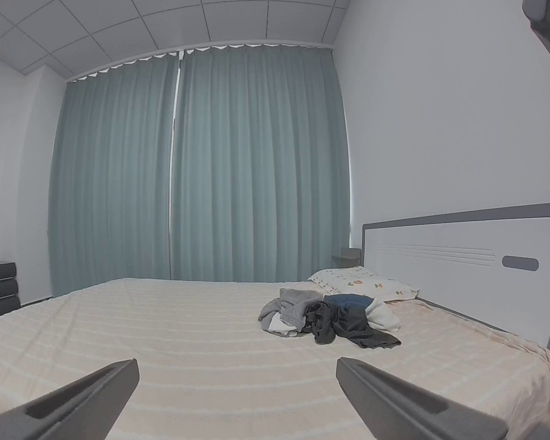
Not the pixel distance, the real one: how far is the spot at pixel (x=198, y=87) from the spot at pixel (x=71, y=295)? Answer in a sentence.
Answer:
As the crow flies, the spot at pixel (x=198, y=87) to the spot at pixel (x=71, y=295) is 221.5 cm.
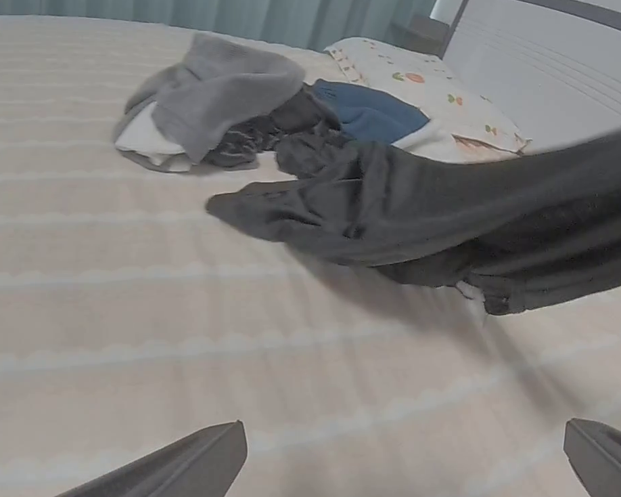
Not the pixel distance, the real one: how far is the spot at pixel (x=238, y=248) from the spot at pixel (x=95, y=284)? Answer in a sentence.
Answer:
As the crow flies, the spot at pixel (x=238, y=248) to the spot at pixel (x=95, y=284) is 13.3 cm.
